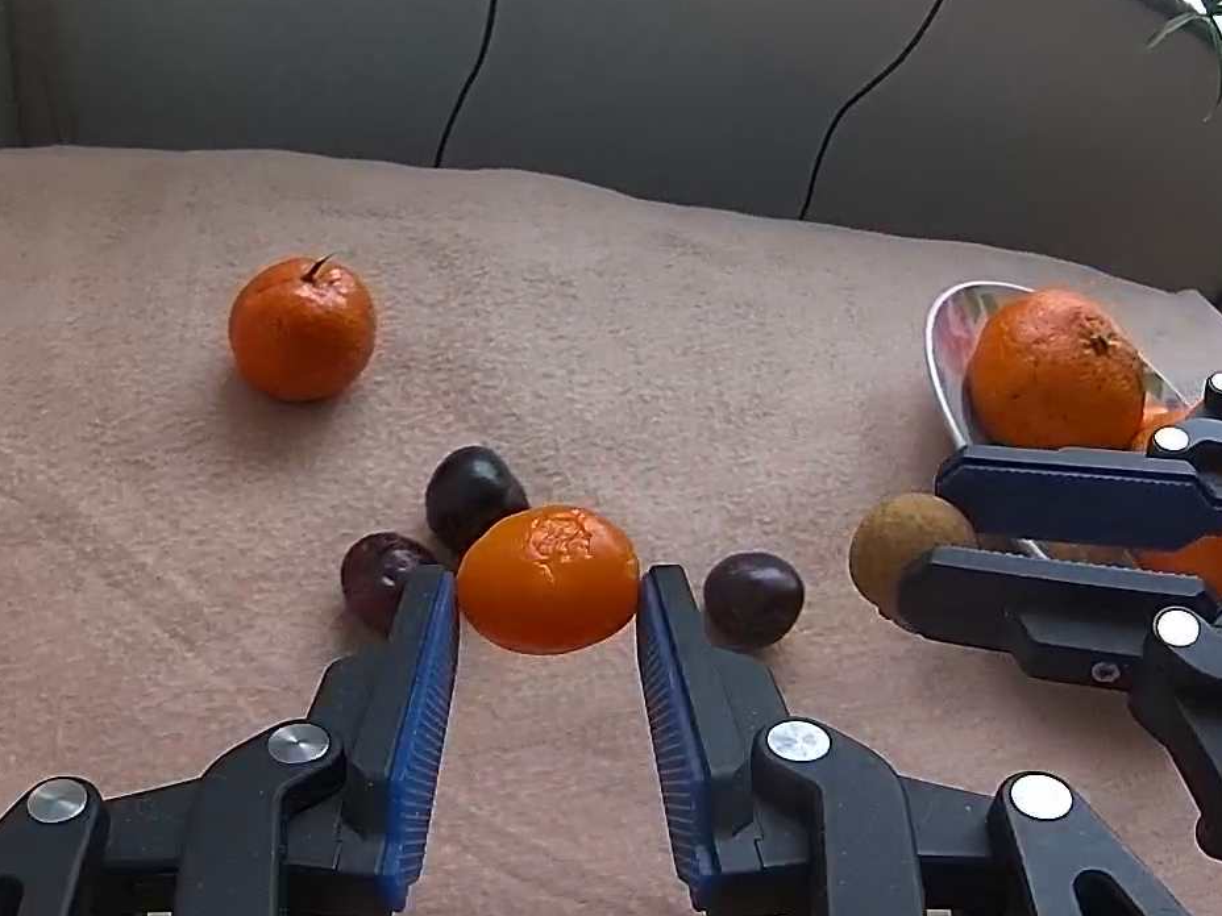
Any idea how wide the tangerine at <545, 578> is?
Somewhere near 2.7 centimeters.

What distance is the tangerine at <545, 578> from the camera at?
11.5 centimeters from the camera.

